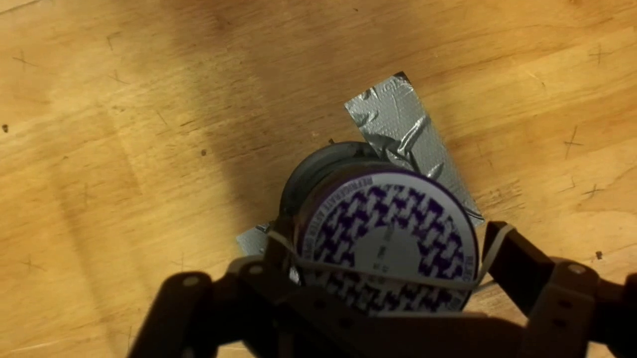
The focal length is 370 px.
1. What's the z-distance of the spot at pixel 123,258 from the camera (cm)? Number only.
26.6
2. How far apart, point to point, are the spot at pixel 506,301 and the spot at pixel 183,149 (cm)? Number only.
26.0
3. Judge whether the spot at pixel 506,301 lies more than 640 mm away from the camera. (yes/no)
No
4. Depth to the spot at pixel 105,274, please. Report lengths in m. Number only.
0.267
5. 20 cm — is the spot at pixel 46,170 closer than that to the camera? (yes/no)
No
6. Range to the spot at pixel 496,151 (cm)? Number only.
26.1
